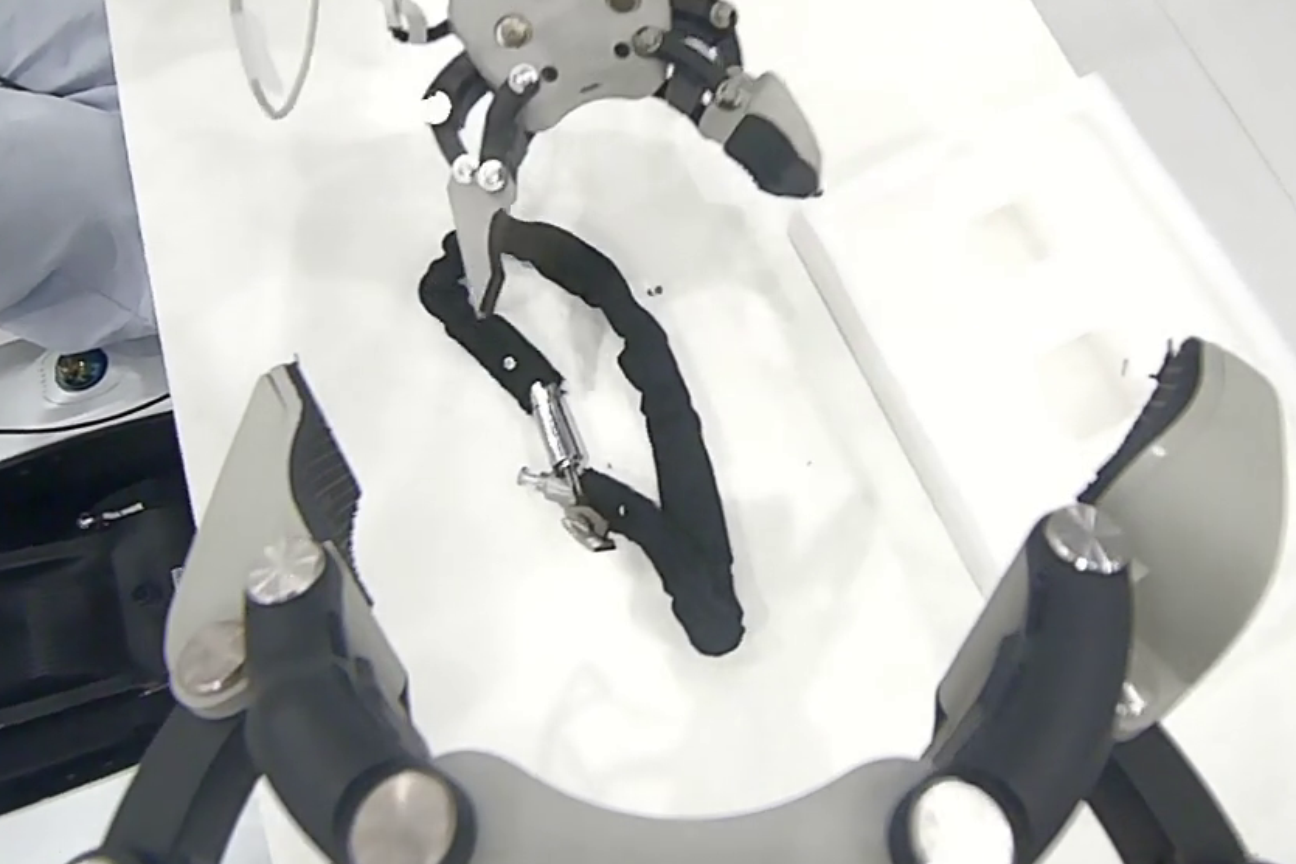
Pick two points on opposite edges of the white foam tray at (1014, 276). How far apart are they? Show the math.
Real size ~ 21.2 cm
Opposite edges: (927, 491), (1246, 289)
Size in pixels = sqrt((1246 - 927)**2 + (491 - 289)**2) = 378 px
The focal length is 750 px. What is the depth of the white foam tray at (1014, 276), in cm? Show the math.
Distance = focal length * real size / size in pixels = 750 * 21.2 / 378 = 42.1 cm
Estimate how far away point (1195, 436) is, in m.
0.086
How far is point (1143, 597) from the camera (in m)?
0.081
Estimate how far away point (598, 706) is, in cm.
38.6
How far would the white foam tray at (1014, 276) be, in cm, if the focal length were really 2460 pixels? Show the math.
Distance = focal length * real size / size in pixels = 2460 * 21.2 / 378 = 138.0 cm
